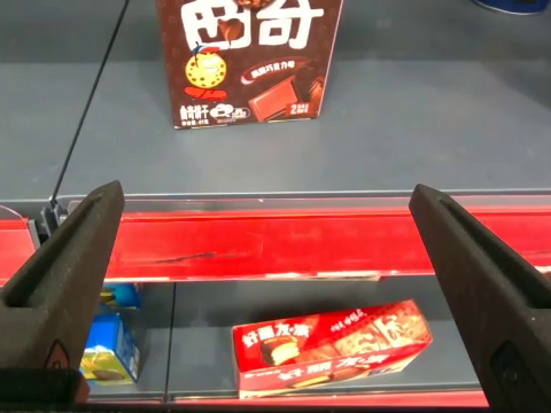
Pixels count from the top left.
- Between the brown cookie box at 249,57 and the red box at 331,344, which is further from where the shot was taken?
- The red box.
- Length of the straight line joining the brown cookie box at 249,57 and the spot at 282,31?
- ~22 mm.
- Need the farther of the red strip at 245,240 and the spot at 242,305 from the camera.
- The spot at 242,305.
- Tell me the distance from the viewpoint to the spot at 70,313.
- ~81 mm.
- distance camera the spot at 491,192
- ~226 mm.
- Depth order question: does the spot at 282,31 come after the spot at 398,37 going away from the camera? (Y/N)
- N.
- Find the depth of the spot at 526,375.
- ~78 mm.
- The spot at 526,375 to the red box at 331,344, how far?
- ~416 mm.
